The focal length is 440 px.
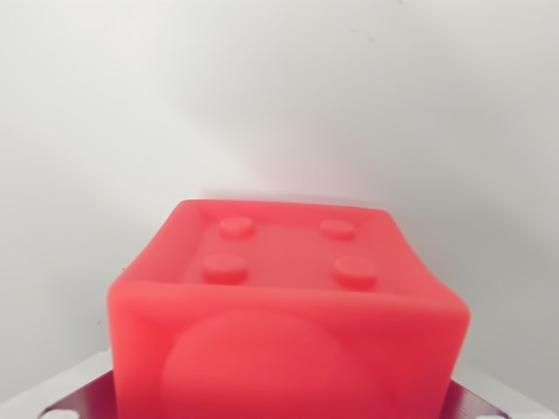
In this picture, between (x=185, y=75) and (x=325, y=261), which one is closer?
(x=325, y=261)

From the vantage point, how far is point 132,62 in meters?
0.118

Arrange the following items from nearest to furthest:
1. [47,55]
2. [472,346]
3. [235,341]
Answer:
1. [235,341]
2. [47,55]
3. [472,346]

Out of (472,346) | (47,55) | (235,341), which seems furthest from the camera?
(472,346)

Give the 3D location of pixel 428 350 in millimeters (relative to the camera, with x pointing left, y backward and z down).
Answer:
(-23, -73, 23)

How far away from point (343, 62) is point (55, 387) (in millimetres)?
99

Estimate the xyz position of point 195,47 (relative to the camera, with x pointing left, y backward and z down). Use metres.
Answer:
(0.024, -0.117, -0.043)

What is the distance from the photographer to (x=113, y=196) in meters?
0.128

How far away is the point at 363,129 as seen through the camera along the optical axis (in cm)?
12.3

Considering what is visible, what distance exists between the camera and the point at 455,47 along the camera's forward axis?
0.383 feet

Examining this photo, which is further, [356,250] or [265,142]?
[265,142]

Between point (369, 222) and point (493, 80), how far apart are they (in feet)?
0.178

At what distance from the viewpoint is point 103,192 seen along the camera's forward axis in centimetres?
12.7

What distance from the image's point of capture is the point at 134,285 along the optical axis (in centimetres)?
6.8

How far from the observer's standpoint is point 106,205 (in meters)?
0.128

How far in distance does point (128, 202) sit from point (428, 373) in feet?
0.303

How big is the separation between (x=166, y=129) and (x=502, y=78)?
0.301 feet

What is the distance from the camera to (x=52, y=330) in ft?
0.458

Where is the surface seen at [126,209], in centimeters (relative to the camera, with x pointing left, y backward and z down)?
(4.7, -12.9, 0.0)

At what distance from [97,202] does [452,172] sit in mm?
102

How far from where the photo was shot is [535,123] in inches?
4.82

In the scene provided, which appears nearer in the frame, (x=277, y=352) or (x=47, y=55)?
(x=277, y=352)
